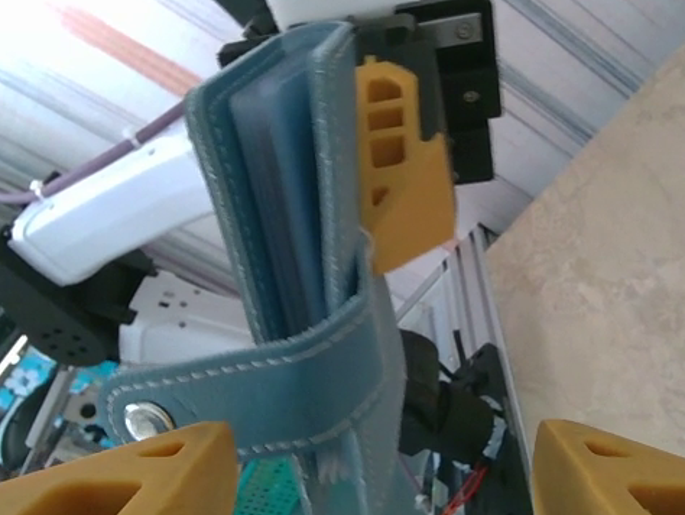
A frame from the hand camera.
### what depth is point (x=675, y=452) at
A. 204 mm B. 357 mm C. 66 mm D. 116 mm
B

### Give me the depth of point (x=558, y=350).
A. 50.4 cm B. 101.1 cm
A

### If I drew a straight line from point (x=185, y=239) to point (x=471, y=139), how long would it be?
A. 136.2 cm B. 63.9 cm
B

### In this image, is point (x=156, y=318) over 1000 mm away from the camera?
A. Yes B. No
B

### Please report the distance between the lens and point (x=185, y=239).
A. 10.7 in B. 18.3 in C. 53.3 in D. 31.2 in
D

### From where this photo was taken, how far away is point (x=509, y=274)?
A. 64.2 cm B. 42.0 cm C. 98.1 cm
A

